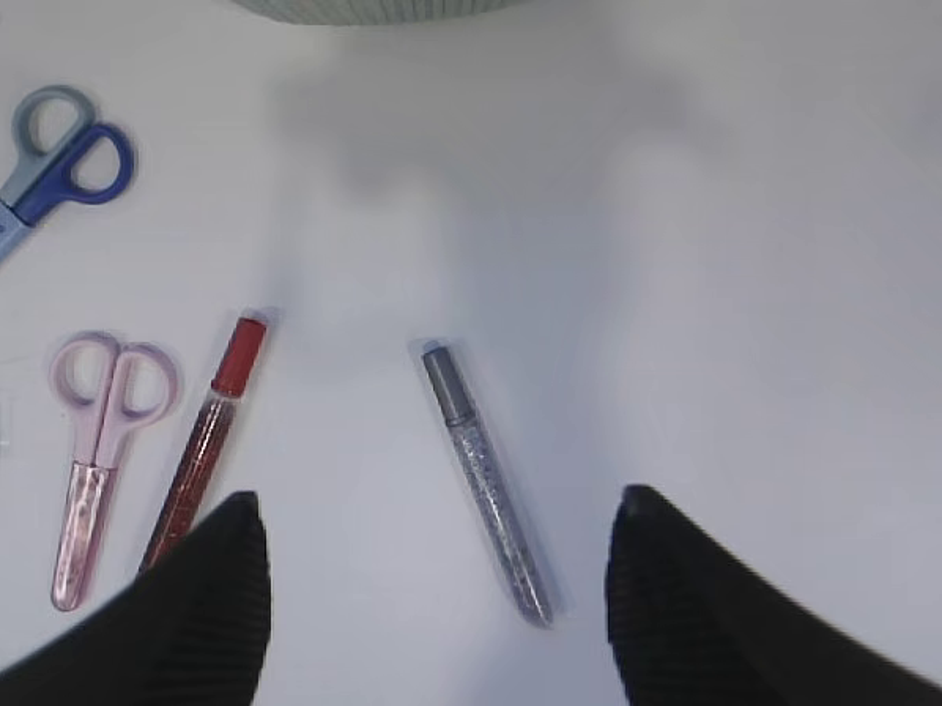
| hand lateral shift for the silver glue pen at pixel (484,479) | right 2.5 centimeters |
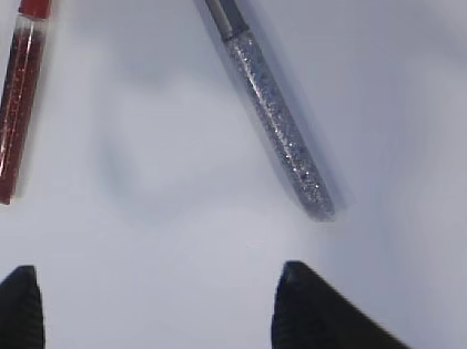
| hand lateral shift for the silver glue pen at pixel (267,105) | right 5.5 centimeters |
